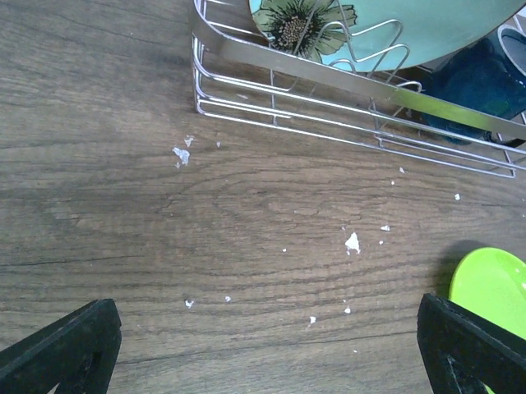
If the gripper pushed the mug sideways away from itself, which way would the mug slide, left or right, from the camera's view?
Right

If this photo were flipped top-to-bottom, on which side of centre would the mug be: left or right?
Right

